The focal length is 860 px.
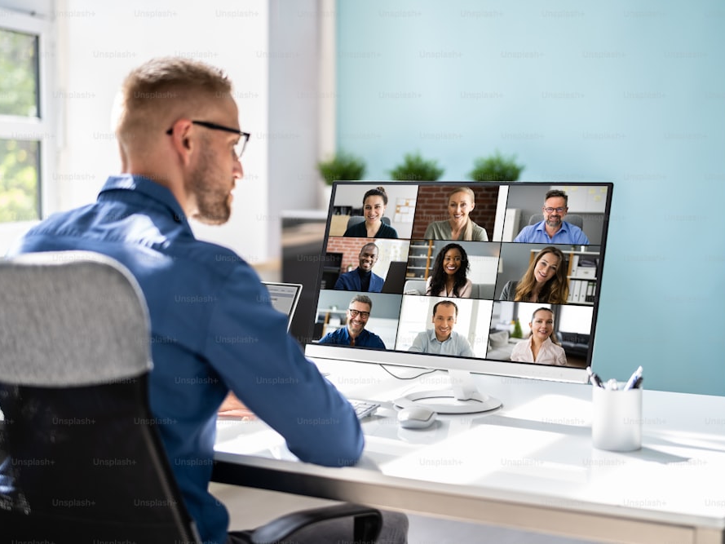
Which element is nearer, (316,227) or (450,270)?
(450,270)

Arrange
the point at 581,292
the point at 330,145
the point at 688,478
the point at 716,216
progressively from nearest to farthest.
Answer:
the point at 688,478 → the point at 581,292 → the point at 716,216 → the point at 330,145

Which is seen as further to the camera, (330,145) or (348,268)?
(330,145)

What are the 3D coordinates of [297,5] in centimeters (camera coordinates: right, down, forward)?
(-33, -133, 432)

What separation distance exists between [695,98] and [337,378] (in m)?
2.38

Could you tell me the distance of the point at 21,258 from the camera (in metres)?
1.05

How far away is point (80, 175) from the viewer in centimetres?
414

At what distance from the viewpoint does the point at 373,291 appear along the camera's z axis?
2008 millimetres

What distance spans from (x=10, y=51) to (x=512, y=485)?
327cm

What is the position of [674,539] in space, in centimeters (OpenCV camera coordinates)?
(44, 38, 123)

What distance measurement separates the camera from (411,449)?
62.3 inches

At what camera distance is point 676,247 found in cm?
382

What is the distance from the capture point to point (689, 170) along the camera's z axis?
377 cm

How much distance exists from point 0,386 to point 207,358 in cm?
29

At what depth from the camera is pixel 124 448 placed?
43.5 inches

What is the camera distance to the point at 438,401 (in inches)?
75.7

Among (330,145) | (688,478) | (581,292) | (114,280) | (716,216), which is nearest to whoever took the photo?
(114,280)

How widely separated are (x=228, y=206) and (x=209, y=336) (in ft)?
1.26

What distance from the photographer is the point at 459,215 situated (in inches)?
76.8

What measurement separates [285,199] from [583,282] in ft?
8.78

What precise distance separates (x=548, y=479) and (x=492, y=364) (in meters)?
0.45

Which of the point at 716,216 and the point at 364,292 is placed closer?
the point at 364,292

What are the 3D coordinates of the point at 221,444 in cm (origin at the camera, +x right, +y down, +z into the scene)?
(-26, 32, 162)
